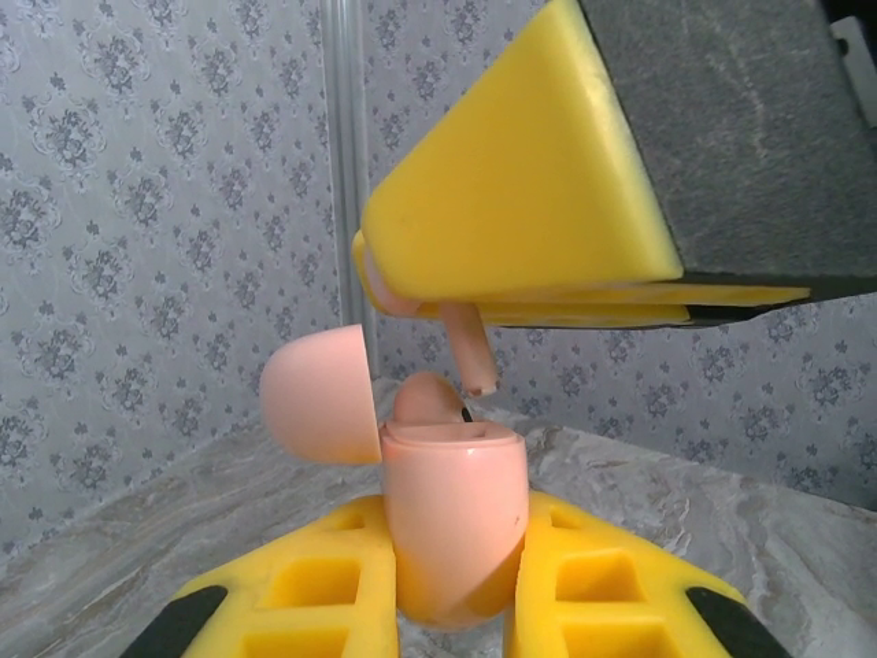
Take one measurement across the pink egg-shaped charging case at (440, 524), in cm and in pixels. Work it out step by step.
Physical span: about 1.9 cm
Edge pixels: (389, 527), (526, 521)
Span in pixels = sqrt((526 - 389)^2 + (527 - 521)^2) = 137 px
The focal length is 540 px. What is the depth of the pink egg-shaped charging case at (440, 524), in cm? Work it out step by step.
Depth = focal length * physical span / span in pixels = 540 * 1.9 / 137 = 7.5 cm
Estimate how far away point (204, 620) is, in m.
0.060
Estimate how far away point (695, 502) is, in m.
0.562
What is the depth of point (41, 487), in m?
0.520
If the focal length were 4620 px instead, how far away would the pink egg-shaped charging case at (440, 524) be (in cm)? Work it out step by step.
Depth = focal length * physical span / span in pixels = 4620 * 1.9 / 137 = 64.1 cm
